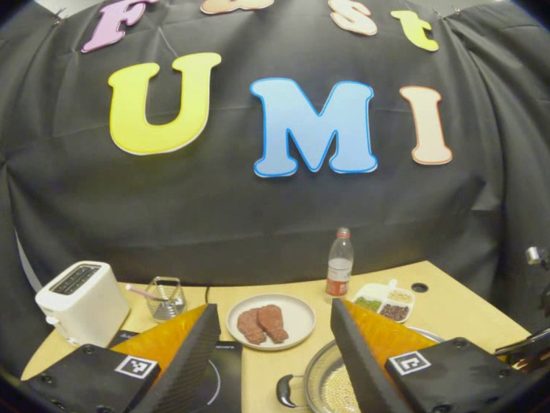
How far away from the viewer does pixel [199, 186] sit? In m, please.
around 0.618 metres
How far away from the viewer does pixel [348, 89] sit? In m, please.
around 0.620 metres
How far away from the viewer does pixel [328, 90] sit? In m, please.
around 0.616 metres
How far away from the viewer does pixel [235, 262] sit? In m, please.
around 0.683 metres
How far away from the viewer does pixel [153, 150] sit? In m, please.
around 0.556 metres
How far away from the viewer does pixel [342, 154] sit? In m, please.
around 0.657 metres
